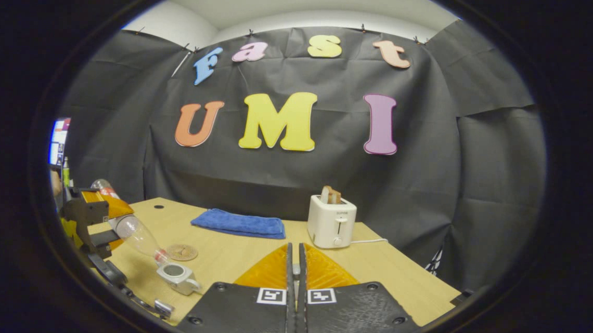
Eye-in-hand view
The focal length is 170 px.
The camera depth at the point at (294, 113) is 0.74 m.
The camera depth at the point at (363, 150) is 0.67 m.
The camera depth at the point at (314, 87) is 0.73 m.
The camera depth at the point at (293, 52) is 0.76 m.
The camera depth at the point at (228, 239) is 0.50 m.
The camera depth at the point at (375, 156) is 0.66 m.
Along the camera's viewing axis, the point at (305, 111) is 0.73 m out.
The point at (375, 156) lies at a distance from the point at (228, 239) of about 0.67 m.
